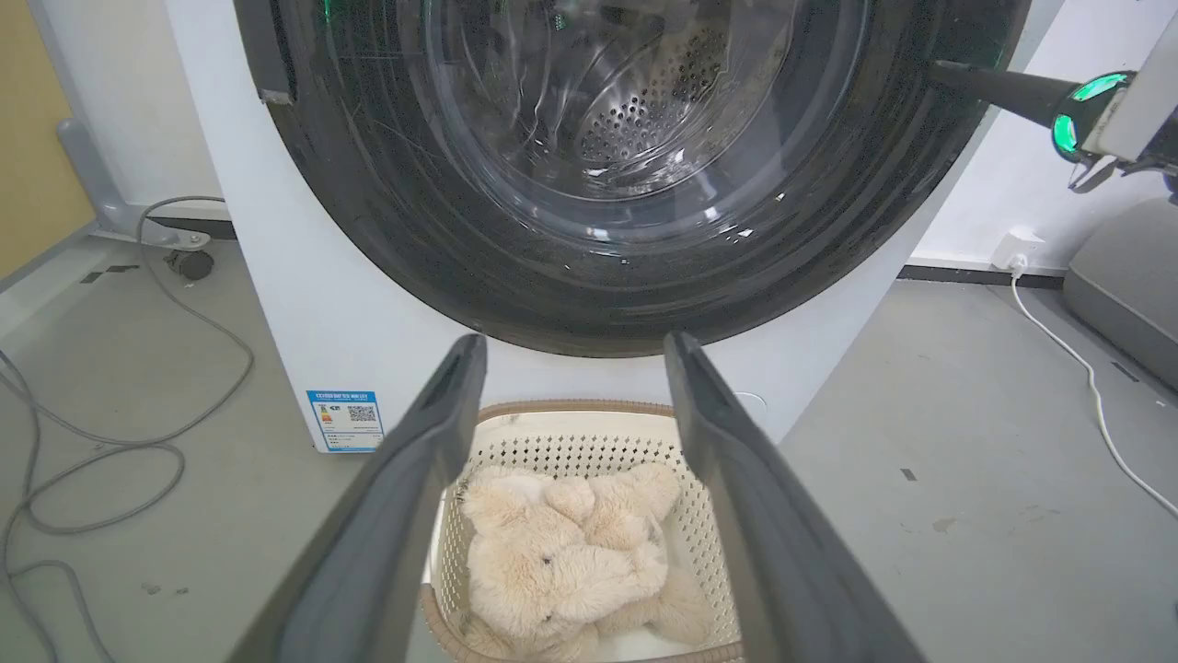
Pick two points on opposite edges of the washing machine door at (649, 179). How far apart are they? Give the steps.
Physical size ≈ 47.8 cm
Endpoints: (303, 179), (941, 179)
Size in pixels = 941 - 303 = 638 px
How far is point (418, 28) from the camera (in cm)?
29.3
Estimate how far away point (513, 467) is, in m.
0.501
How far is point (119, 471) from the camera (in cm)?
52.3
